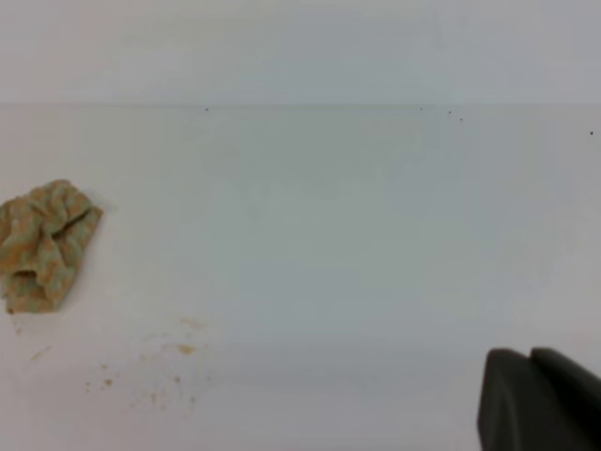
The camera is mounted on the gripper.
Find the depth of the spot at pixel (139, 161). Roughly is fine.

0.34 m

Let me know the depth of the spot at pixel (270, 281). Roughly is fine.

0.27 m

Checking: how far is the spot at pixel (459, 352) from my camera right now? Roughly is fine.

0.24 m

